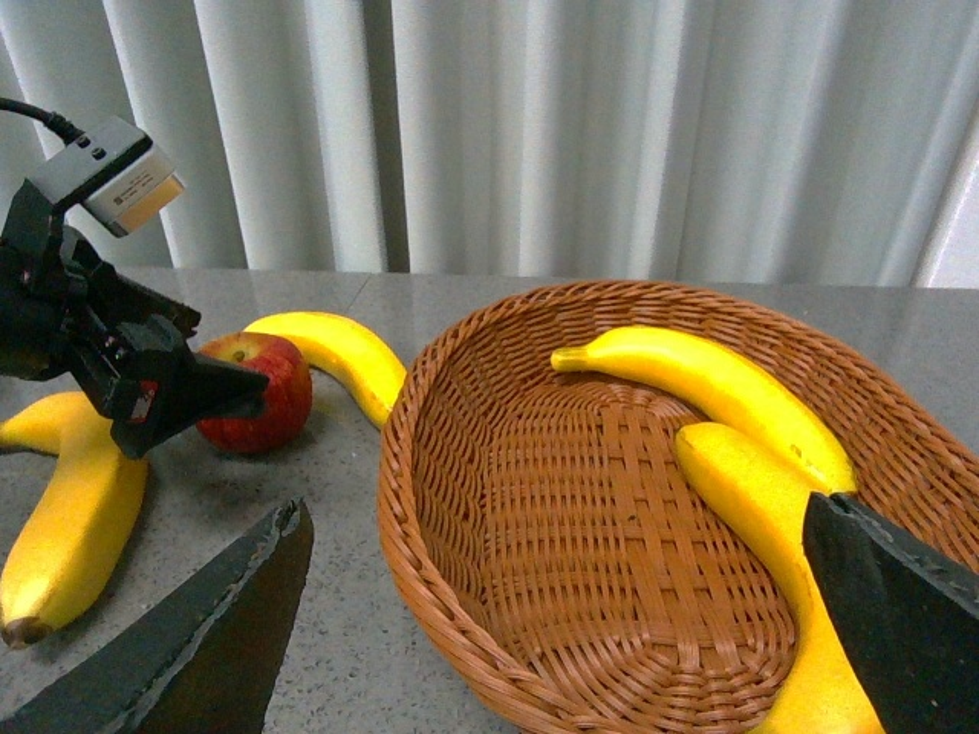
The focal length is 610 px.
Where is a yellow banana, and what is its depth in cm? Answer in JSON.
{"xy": [695, 367], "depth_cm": 37.6}
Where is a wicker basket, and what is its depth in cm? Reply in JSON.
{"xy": [559, 561], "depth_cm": 28.6}
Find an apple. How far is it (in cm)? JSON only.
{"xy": [273, 355], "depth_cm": 36.4}
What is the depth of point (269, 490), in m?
0.34
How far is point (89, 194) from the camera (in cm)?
24.2
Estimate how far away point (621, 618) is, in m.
0.26
